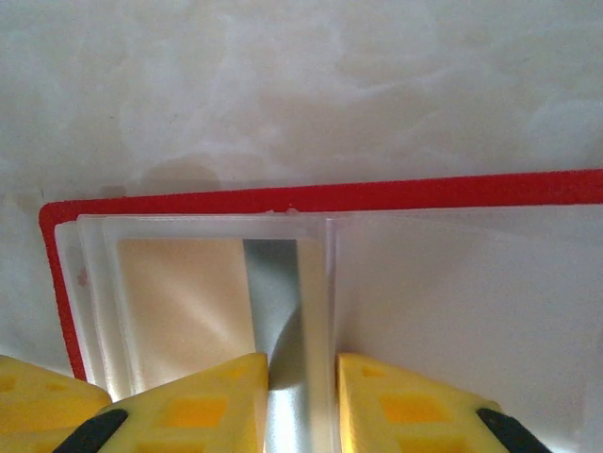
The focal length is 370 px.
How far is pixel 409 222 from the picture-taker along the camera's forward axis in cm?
8.3

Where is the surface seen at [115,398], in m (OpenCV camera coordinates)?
(-0.060, 0.054, 0.118)

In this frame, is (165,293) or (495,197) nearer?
(495,197)

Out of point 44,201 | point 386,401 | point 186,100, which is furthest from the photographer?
point 44,201

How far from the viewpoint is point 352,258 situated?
0.09m

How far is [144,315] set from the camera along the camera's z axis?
0.11 meters

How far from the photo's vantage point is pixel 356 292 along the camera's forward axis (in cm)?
8.9

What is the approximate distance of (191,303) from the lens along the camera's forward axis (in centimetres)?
10.1

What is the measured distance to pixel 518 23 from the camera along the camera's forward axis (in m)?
0.07

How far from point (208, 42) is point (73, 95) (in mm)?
45

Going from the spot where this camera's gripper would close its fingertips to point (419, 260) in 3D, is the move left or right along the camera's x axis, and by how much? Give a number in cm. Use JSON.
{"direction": "right", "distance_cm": 2.6}

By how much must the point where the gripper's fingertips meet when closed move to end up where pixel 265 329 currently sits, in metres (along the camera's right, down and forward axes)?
(-0.010, -0.010, 0.002)

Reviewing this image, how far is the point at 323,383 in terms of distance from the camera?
0.09 metres

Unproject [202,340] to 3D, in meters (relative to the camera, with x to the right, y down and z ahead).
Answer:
(-0.028, 0.030, 0.102)

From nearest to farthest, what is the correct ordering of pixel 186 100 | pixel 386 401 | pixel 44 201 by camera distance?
pixel 386 401
pixel 186 100
pixel 44 201

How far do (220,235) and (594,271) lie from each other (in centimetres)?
8.3

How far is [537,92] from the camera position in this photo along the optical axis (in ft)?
0.23

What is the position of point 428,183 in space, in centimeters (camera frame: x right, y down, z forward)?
(2.7, -1.0, 7.9)

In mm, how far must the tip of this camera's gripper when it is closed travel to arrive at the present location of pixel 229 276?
31

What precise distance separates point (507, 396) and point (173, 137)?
0.10m

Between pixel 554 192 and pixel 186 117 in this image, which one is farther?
pixel 186 117

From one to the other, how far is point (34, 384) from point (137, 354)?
26 mm

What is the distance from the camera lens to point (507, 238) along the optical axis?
0.08 meters

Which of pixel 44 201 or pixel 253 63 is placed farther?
pixel 44 201

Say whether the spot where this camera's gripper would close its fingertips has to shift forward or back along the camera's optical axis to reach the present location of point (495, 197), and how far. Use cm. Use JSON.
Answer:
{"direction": "back", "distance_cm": 1.7}

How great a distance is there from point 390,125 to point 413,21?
2.1cm
